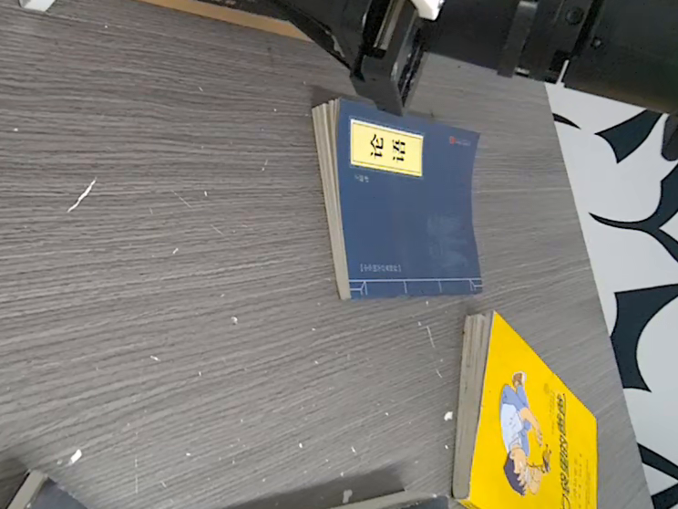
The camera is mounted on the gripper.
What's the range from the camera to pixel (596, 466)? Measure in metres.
0.669 metres.
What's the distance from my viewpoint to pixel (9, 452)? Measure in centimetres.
23.4 centimetres.
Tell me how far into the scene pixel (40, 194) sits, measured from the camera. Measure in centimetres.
26.5 centimetres.
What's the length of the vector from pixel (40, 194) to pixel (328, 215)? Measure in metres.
0.218 metres.
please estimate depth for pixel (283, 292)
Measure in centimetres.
39.1 centimetres.
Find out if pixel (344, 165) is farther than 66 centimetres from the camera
Nope.
